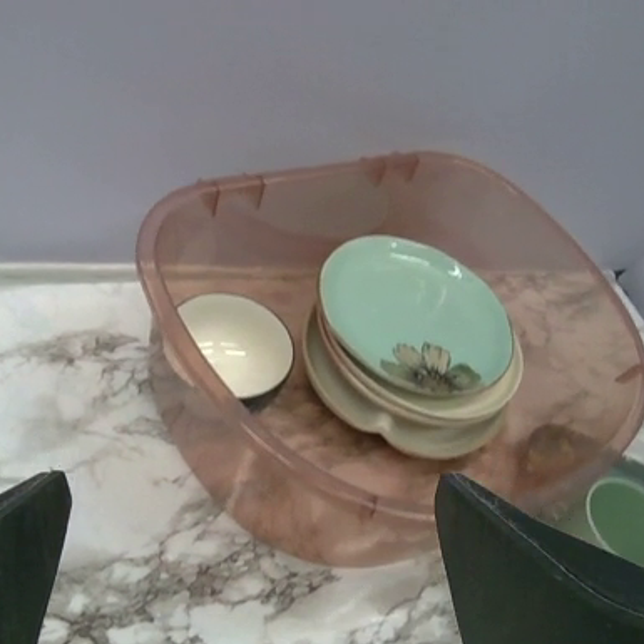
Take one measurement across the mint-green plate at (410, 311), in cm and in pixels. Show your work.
Real span ≈ 19.4 cm
Edges: (328, 259), (500, 374)
Apparent span = sqrt((500 - 328)^2 + (374 - 259)^2) = 207 px
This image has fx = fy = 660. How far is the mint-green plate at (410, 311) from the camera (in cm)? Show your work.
Distance from the camera = focal length * real span / apparent span = 660 * 19.4 / 207 = 61.9 cm
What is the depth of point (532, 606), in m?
0.09
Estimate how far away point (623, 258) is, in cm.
90.7
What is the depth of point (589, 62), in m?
0.60
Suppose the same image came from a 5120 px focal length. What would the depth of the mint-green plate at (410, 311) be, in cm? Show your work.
Distance from the camera = focal length * real span / apparent span = 5120 * 19.4 / 207 = 479.8 cm
